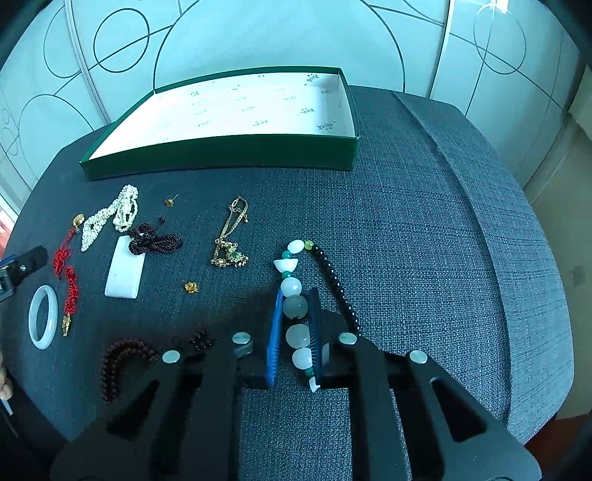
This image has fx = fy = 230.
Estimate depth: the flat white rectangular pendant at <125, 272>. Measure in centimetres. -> The depth is 13.5 centimetres.
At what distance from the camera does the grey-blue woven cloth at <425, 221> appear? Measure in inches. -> Roughly 6.2 inches.
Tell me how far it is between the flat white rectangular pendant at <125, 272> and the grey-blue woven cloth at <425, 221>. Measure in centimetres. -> My estimate is 23.3 centimetres.
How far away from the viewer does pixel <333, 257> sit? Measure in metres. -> About 0.144 metres from the camera.
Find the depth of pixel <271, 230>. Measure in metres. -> I'd estimate 0.155 metres.
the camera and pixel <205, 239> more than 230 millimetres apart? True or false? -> false
